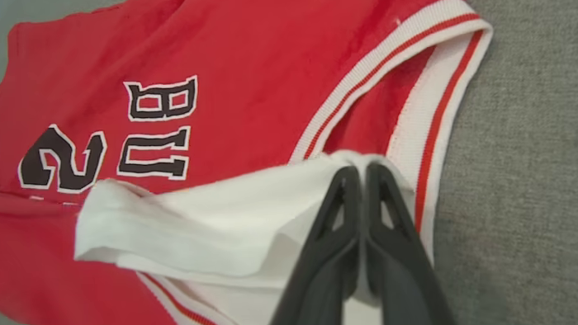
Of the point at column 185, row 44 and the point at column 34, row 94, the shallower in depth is the point at column 185, row 44.
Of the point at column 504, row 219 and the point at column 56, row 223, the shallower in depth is the point at column 504, row 219.
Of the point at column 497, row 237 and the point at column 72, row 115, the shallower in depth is the point at column 497, row 237.
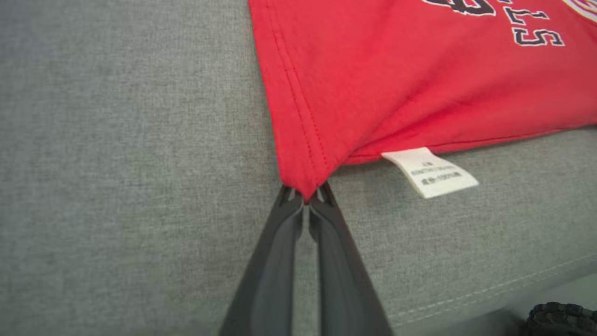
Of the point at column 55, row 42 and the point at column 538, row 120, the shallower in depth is the point at column 55, row 42.
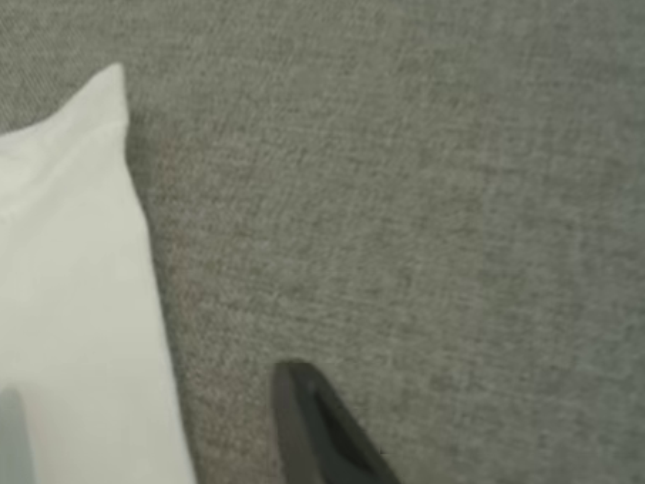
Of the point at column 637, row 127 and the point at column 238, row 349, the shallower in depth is the point at column 238, row 349.
